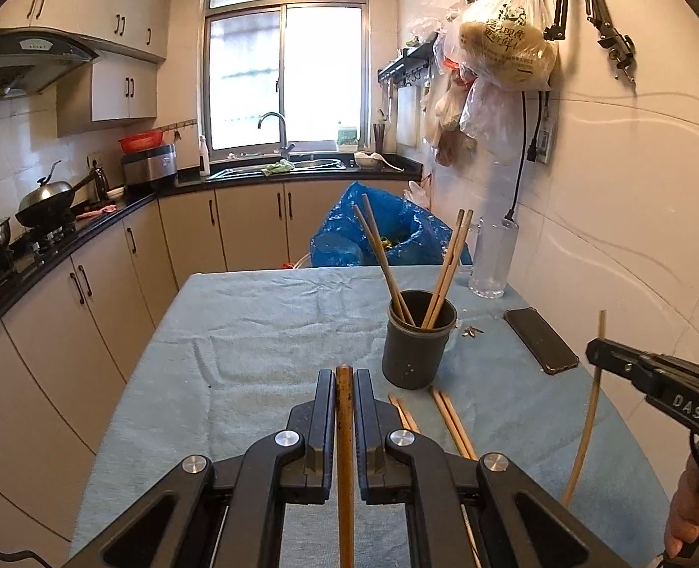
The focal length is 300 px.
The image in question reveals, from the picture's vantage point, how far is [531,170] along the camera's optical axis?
633 mm

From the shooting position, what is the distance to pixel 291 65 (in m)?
1.633

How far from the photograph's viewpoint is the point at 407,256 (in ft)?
2.368

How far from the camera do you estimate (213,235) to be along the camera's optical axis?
59.35 inches

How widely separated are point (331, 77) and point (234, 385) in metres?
2.056

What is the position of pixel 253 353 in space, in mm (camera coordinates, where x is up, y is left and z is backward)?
(-98, 136, -404)

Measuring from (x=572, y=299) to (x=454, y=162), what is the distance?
74.4 centimetres

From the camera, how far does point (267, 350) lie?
411 millimetres

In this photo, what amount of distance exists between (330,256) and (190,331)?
47.1cm

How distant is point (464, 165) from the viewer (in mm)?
1001

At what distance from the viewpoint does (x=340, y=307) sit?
1.688 ft

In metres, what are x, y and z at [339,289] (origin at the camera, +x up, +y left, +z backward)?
(-0.010, 0.018, -0.566)

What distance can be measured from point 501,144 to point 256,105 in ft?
5.745

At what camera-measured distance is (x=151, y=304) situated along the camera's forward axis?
1.313 meters

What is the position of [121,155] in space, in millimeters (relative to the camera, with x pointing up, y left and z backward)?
(884, 1499, -1446)

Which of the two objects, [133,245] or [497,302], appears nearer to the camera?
[497,302]

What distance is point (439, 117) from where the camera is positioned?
2.995 feet

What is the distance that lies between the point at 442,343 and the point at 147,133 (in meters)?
2.057

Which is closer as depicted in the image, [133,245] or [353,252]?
[353,252]

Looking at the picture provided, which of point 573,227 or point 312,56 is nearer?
point 573,227

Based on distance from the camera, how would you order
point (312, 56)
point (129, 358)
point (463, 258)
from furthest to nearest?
point (312, 56) > point (129, 358) > point (463, 258)

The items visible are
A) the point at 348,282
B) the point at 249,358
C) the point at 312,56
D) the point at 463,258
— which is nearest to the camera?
the point at 249,358

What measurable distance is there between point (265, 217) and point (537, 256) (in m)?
1.266
